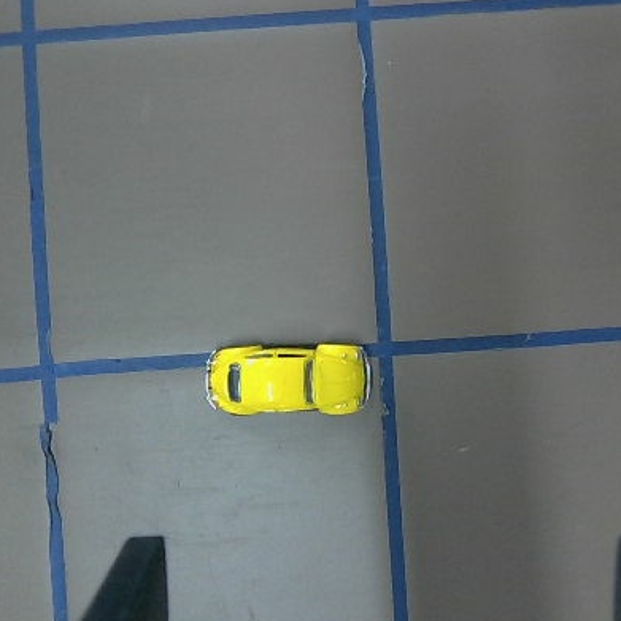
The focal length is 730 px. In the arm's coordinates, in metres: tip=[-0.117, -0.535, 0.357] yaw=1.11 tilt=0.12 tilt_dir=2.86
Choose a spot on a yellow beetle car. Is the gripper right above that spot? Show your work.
Yellow beetle car: pixel (251, 378)
Where the gripper would land: (358, 382)
Error right in the image ≈ -0.070 m
Error up in the image ≈ 0.006 m
Image right, in the arm's axes = (cos(yaw), sin(yaw)) = (cos(1.11), sin(1.11)) = (0.445, 0.896)
Image up, in the arm's axes = (-sin(yaw), cos(yaw)) = (-0.896, 0.445)
Move = error right × image right + error up × image up = -0.070 × (0.445, 0.896) + 0.006 × (-0.896, 0.445) = (-0.037, -0.060) m
Goal = tip + move = (-0.117, -0.535) + (-0.037, -0.060) = (-0.154, -0.595) m
Distance to move = √((-0.037)² + (-0.060)²) = 0.070 m
Lined up (within 0.02 m)? 0.070 ≥ 0.02, so no
